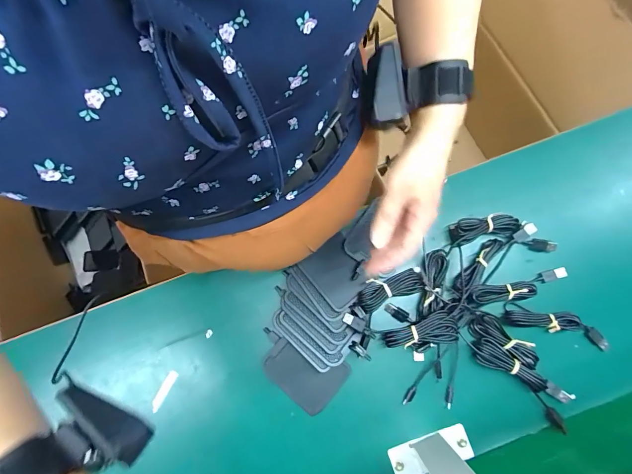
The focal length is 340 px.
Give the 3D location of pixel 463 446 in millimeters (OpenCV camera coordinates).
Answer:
(182, 260, 422)

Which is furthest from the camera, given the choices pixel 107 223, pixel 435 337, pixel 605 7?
pixel 107 223

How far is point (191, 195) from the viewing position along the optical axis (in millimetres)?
271

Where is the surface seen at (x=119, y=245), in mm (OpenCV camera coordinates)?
(-638, 27, 1108)

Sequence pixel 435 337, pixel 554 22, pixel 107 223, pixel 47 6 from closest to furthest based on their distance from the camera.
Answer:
pixel 47 6, pixel 435 337, pixel 554 22, pixel 107 223

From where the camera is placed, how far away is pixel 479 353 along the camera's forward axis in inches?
17.21

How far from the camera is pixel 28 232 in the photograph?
3.448 feet

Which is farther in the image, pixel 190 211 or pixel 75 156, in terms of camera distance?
pixel 190 211

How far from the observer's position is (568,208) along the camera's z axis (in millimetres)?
717

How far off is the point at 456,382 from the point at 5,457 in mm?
448

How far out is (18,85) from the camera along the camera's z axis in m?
0.127

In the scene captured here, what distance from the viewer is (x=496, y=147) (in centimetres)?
86.5

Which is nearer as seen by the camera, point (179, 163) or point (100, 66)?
point (100, 66)

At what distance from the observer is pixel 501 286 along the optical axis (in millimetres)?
449

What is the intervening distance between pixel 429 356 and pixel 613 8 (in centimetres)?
67.5

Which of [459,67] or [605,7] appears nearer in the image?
[459,67]

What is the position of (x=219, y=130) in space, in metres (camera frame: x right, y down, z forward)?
(-0.048, -0.053, 0.170)

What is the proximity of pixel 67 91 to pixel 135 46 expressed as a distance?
1.26 inches

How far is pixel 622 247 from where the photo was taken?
639 mm

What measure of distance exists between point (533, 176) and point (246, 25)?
837mm

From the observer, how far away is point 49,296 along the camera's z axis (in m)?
1.034

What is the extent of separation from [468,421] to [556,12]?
772 mm

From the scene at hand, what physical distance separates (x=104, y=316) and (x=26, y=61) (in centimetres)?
45.6
